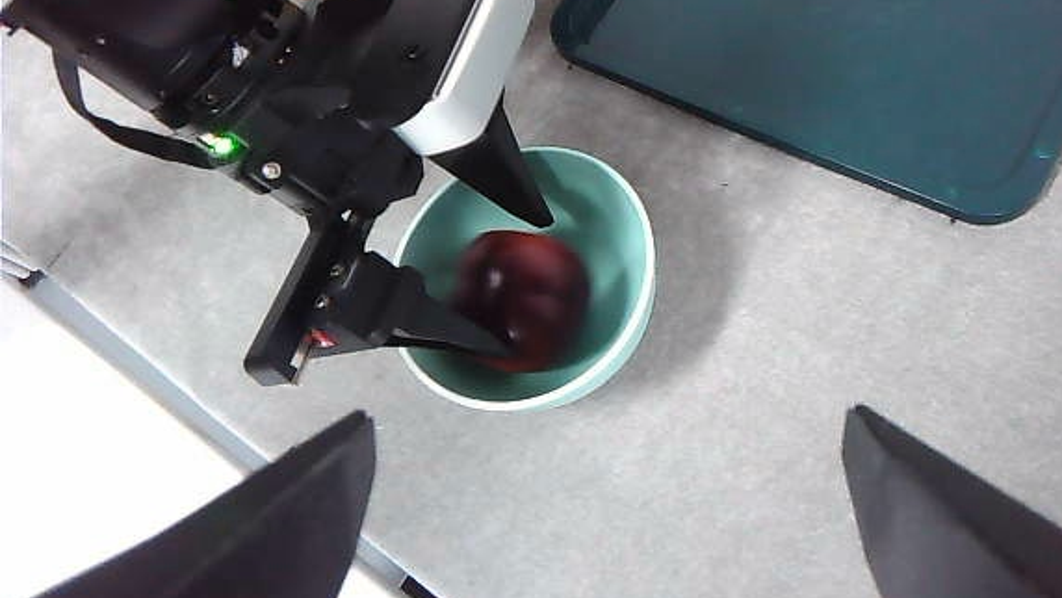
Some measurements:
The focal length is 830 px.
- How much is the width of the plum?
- 5.9 cm.
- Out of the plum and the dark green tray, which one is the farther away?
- The dark green tray.
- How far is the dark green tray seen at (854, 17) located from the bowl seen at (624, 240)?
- 17.0 cm.
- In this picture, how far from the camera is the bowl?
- 36.7 cm.
